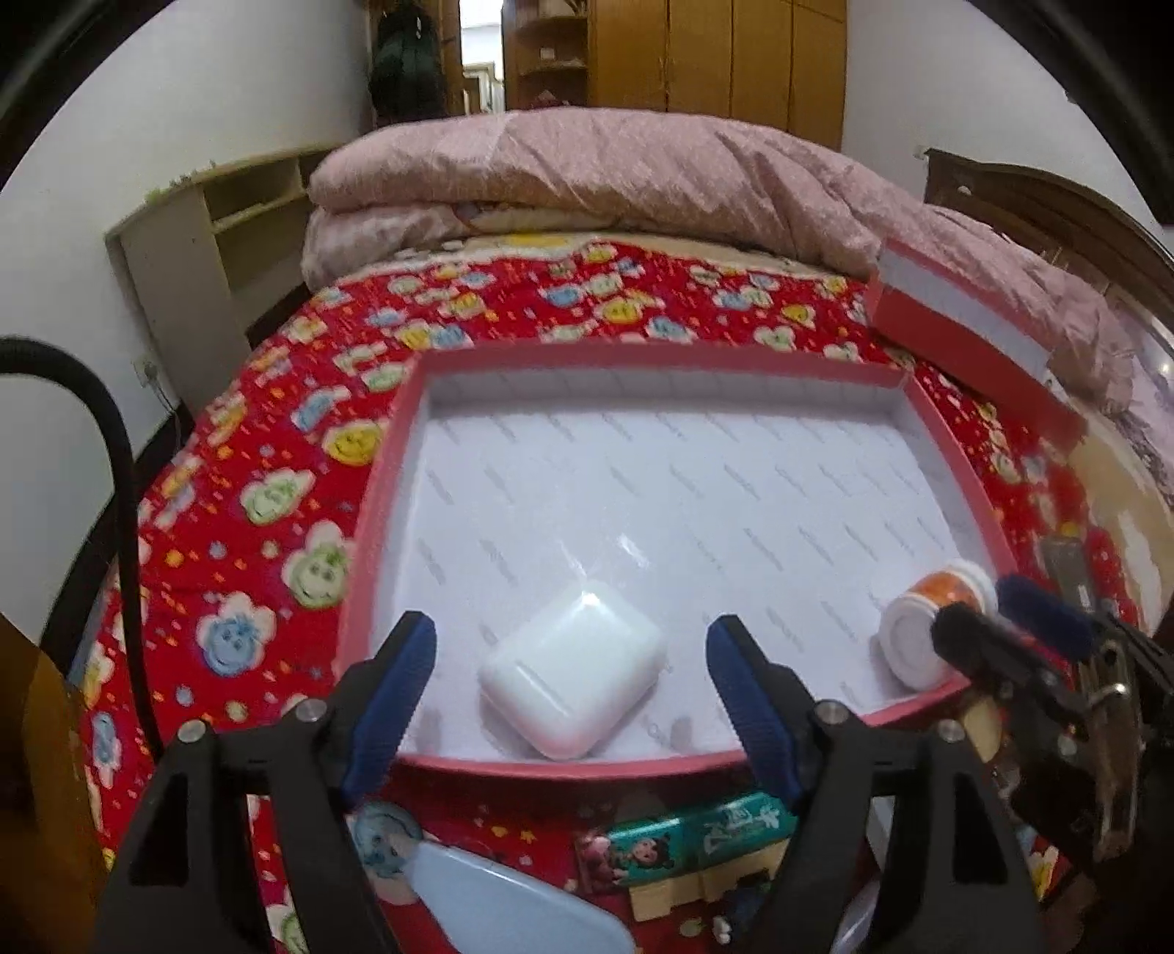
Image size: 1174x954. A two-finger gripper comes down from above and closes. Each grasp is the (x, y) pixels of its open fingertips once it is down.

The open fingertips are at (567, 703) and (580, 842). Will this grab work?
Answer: Yes

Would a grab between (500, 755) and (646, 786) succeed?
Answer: No

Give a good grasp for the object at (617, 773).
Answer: [[569, 729], [569, 812]]

